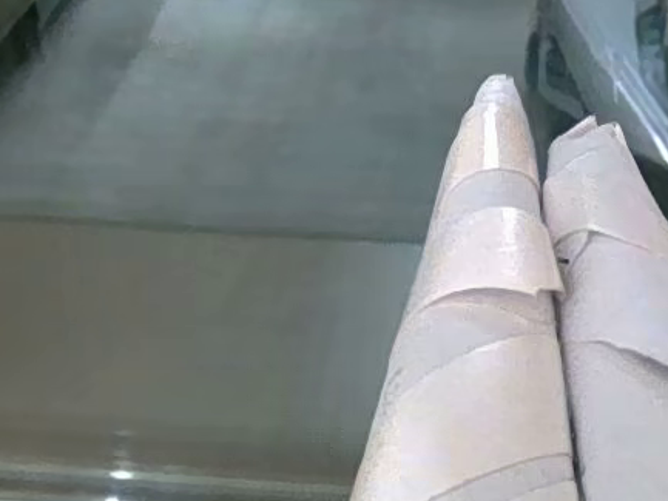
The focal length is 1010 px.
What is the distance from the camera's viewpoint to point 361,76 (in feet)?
2.262

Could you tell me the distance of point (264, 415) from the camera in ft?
3.164

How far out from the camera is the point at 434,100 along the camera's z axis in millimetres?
694

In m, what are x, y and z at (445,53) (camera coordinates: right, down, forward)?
(0.077, -0.131, 0.667)

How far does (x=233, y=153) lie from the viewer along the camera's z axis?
75.1 cm

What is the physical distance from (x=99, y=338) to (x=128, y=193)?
0.176 metres

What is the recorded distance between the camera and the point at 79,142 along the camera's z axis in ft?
2.520

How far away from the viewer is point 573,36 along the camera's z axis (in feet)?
2.104

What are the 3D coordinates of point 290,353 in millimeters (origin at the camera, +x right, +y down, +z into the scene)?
(-34, 93, 896)

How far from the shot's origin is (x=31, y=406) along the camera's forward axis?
99.9 cm

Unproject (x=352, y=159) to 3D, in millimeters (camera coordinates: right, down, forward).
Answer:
(17, -65, 738)

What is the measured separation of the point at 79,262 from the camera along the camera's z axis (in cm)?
85.4

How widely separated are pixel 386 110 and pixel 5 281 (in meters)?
0.378

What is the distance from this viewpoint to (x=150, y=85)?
724mm
